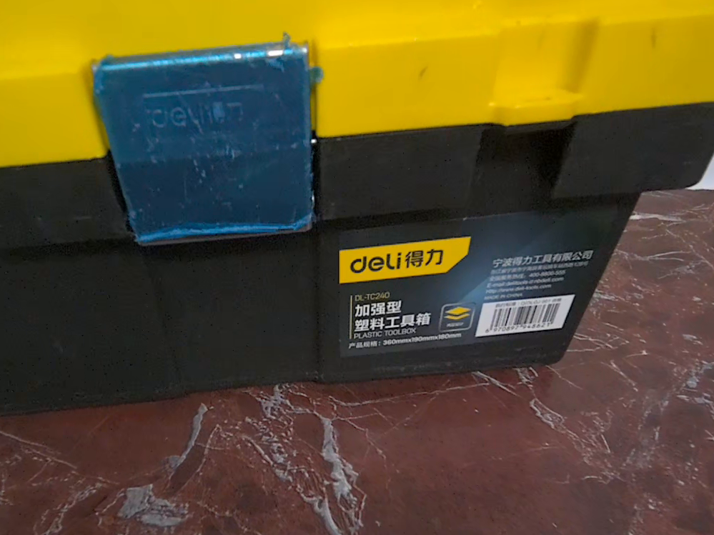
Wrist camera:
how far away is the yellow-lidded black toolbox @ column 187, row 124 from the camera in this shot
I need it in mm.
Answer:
147 mm.
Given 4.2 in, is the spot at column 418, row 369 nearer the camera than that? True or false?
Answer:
False.
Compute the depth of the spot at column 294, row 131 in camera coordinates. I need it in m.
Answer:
0.155 m.
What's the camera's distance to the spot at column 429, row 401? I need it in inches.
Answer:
9.7 in.
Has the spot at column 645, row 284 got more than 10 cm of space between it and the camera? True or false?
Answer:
True.
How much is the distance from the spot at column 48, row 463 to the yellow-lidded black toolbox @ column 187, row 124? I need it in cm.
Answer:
16.8 cm.
